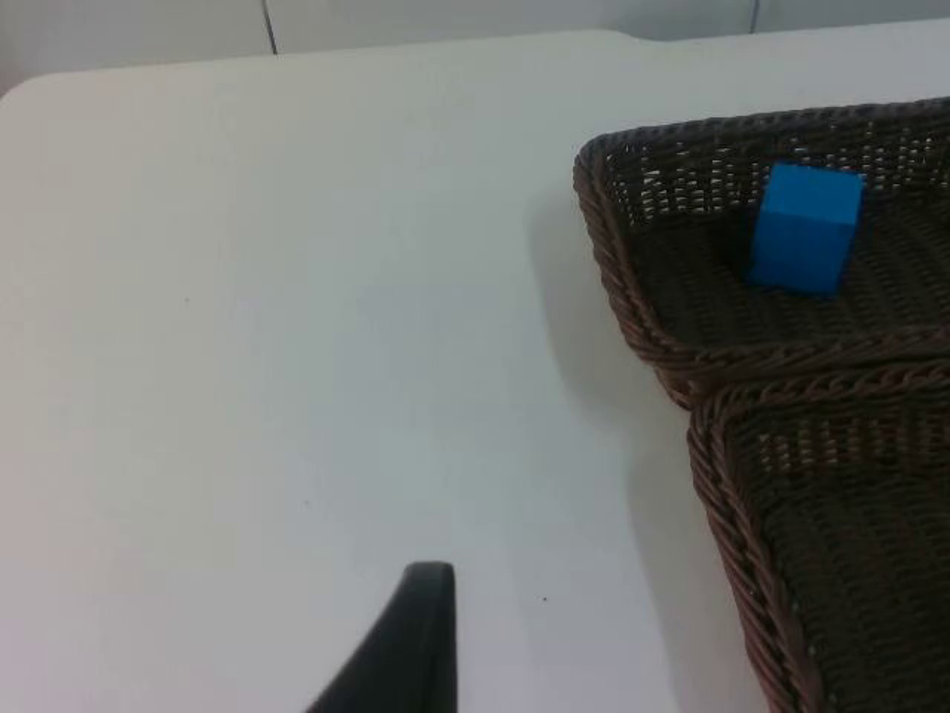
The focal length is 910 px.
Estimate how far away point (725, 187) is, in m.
0.558
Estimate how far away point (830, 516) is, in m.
0.438
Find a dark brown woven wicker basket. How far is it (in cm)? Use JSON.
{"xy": [671, 193], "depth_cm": 55.6}
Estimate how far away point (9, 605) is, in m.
0.432
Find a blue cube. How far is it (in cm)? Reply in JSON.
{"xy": [806, 223], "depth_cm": 49.0}
